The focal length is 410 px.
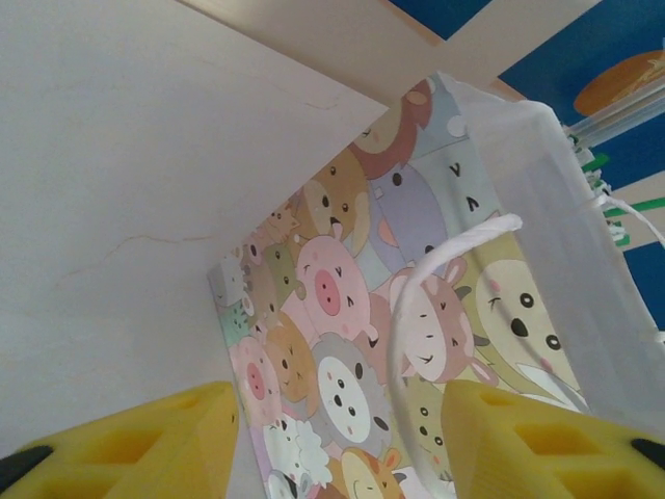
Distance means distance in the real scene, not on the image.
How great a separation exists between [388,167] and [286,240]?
9.6 cm

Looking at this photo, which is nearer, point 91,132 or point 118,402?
point 118,402

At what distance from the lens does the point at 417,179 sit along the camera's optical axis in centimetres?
17.7

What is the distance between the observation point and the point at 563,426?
0.228 feet

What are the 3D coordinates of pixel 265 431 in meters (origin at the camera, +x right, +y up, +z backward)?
(-0.052, -0.141, -0.313)

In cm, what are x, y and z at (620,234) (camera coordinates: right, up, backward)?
(27.3, 1.4, -38.5)

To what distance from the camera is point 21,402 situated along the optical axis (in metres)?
0.254

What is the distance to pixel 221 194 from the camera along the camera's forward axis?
15.67 inches

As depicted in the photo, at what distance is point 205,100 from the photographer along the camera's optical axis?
42.5 centimetres

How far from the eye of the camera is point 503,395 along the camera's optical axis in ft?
0.266

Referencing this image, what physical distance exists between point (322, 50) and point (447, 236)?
0.461 metres

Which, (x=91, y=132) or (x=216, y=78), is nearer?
(x=91, y=132)

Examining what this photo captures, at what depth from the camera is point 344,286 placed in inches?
8.70

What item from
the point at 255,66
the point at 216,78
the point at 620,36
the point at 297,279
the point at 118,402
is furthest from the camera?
the point at 620,36

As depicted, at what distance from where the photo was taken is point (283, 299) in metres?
0.281

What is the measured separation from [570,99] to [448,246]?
70.0cm

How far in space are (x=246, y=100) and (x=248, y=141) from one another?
0.056m
